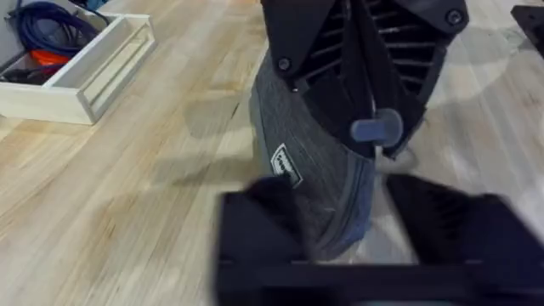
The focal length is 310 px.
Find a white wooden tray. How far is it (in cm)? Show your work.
Location: (86, 71)
Opposite edges: (24, 118), (152, 32)
Apparent size = √((152 - 24)² + (118 - 32)²) = 154 px
Actual size ≈ 19.5 cm
Distance from the camera = focal length × actual size / apparent size = 310 × 19.5 / 154 = 39.3 cm
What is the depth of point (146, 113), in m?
0.35
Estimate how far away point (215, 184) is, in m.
0.28
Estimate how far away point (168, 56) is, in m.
0.43
